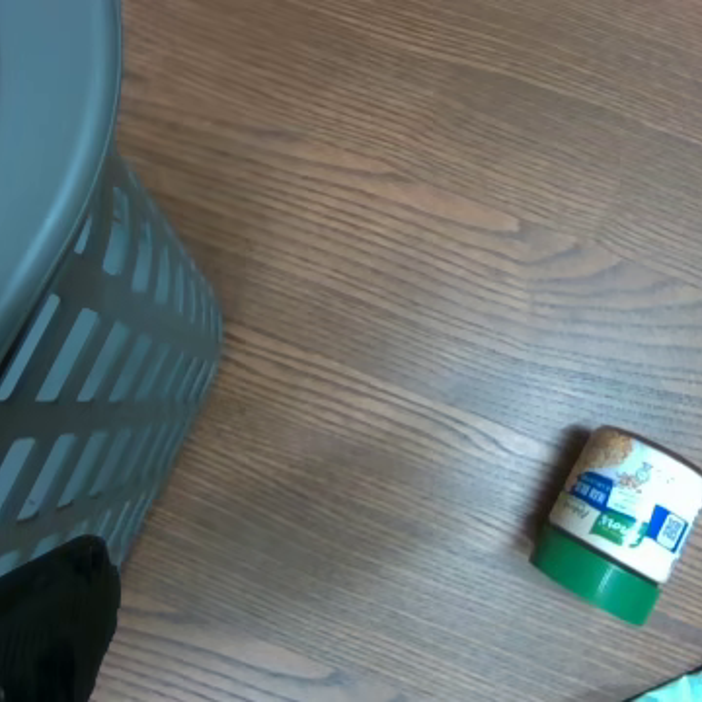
Query: Seen through the front of a slide of this image, which side holds the jar, right or left?
Result: right
Query: If the next step is backing off from the jar, which way, left or right in the camera image, should the gripper head?
Result: left
